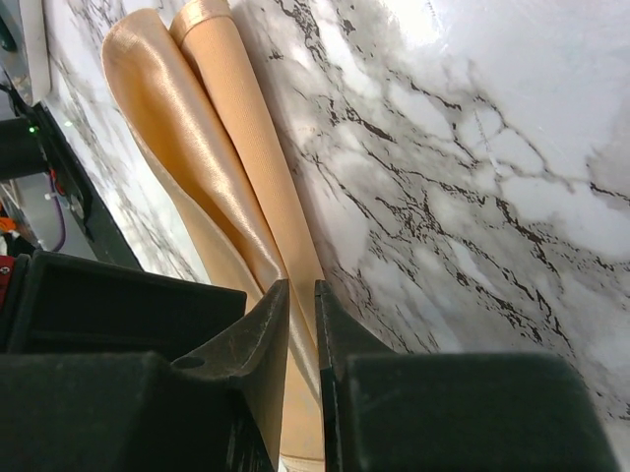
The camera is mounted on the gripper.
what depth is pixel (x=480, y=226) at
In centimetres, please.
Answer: Pixel (x=480, y=226) sits about 11.2 centimetres away.
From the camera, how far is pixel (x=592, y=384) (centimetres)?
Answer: Pixel (x=592, y=384) sits about 10.5 centimetres away.
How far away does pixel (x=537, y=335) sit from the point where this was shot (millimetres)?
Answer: Approximately 111 millimetres.
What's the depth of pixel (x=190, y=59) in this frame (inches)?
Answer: Roughly 5.7 inches from the viewpoint.
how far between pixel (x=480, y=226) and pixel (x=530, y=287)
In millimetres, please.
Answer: It comes to 22 millimetres.
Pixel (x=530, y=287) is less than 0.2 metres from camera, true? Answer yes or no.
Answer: yes
